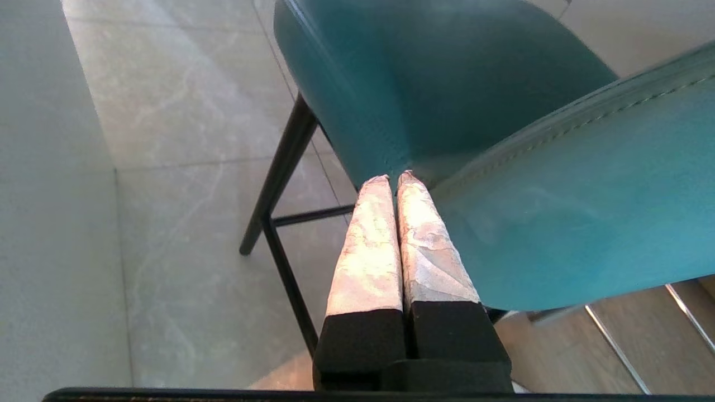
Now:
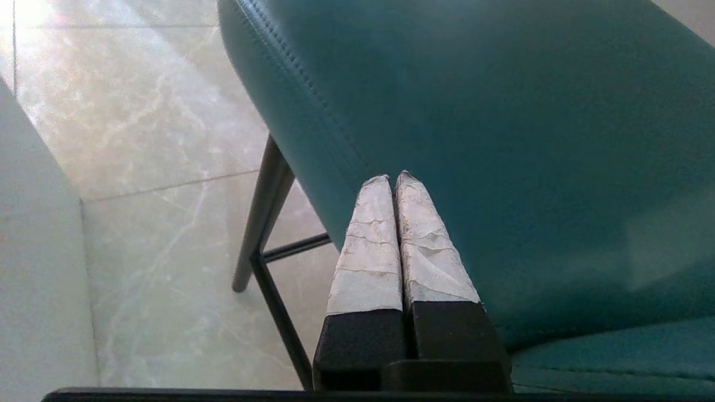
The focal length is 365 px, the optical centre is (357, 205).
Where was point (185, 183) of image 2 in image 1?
[204, 163]
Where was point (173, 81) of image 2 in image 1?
[197, 76]
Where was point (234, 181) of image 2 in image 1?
[247, 165]
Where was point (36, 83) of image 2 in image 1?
hidden
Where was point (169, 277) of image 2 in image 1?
[188, 239]
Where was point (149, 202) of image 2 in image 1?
[173, 176]
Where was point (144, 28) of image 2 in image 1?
[174, 28]
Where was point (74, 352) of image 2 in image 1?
[114, 283]
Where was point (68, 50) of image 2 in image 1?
[108, 42]
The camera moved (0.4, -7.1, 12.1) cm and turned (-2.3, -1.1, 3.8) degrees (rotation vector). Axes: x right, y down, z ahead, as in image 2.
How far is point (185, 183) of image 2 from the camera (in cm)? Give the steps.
In image 1: (204, 163)
Lens distortion: small
Corrected for the turn = (204, 163) rotated by (2.3, 1.1, -3.8) degrees = (209, 158)
Disparity in y = 158 - 183 = -25 px
Pixels from centre = 158 - 205 = -47 px
Depth = (focal length * move down - pixels from centre * move ahead) / disparity = (365 * (-7.1) - (-47) * 12.1) / (-25) = (-2591.5 - (-568.7)) / (-25) = -2022.8 / (-25) = 80.9 cm
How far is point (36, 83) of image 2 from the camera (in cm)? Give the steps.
In image 1: hidden, so can't triangulate
Estimated depth ~ 86.3 cm
